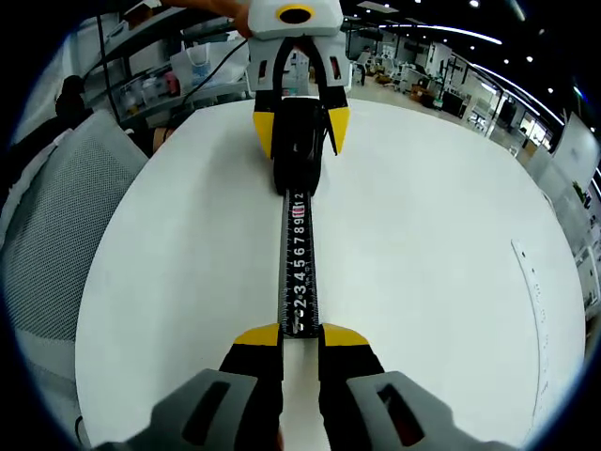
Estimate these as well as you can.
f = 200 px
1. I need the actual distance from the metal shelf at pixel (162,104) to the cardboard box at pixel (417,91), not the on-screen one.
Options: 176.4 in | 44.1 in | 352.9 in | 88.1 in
176.4 in
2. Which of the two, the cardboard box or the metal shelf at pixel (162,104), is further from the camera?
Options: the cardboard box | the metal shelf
the cardboard box
